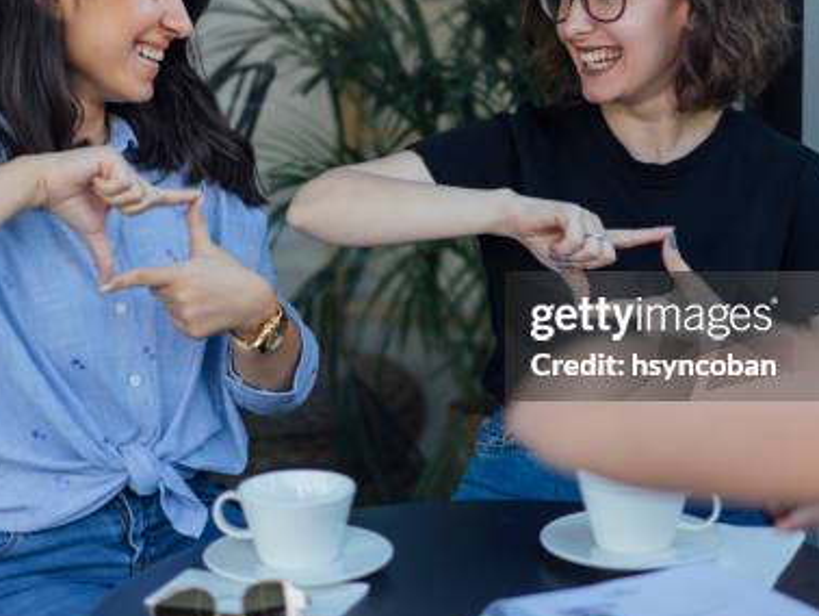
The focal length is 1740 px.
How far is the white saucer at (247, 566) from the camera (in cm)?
151.1
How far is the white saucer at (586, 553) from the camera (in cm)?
151.7
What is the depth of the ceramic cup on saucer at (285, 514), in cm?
148.4
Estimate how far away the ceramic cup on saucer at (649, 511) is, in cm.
149.5
